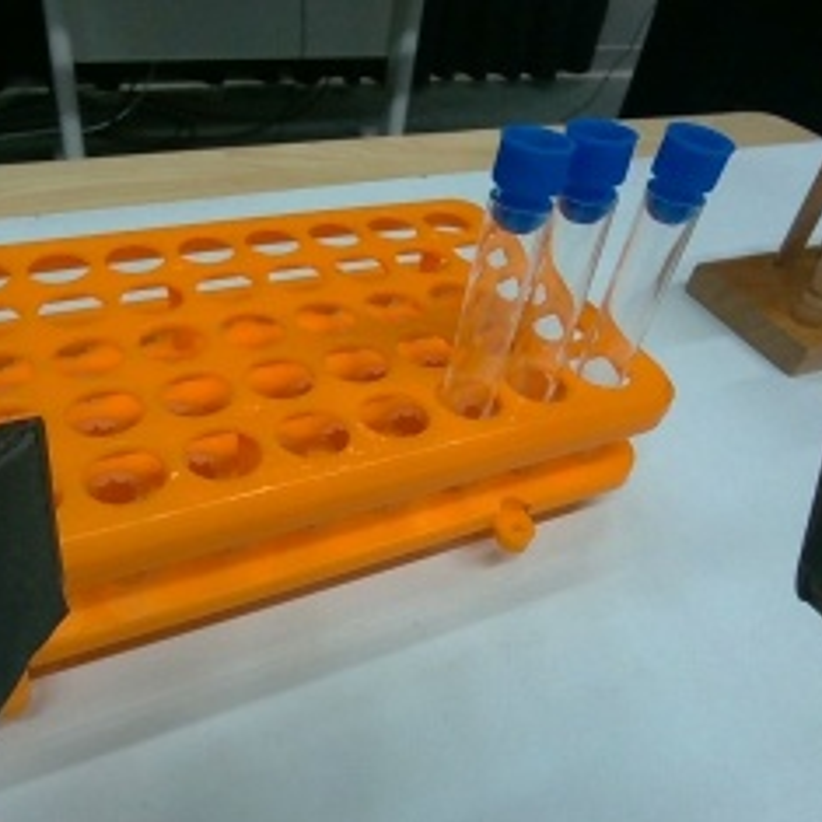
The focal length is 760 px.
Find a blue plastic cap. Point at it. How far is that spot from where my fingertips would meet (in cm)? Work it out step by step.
Where the fingertips would meet: pixel (421, 471), depth ≈ 11.4 cm
Blue plastic cap: pixel (599, 138), depth ≈ 16.9 cm
Forward = object depth - fingertip depth = 16.9 - 11.4 = 5.5 cm
Right of the fingertips ≈ 4.5 cm
Down from the fingertips ≈ -7.1 cm
Straight-line distance = sqrt(forward^2 + right^2 + down^2) = sqrt(5.5^2 + 4.5^2 + (-7.1)^2) = 10.0 cm
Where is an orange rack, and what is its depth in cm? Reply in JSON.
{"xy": [218, 351], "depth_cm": 20.5}
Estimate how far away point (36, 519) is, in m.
0.081
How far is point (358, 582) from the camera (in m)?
0.213
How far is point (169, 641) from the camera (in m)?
0.193
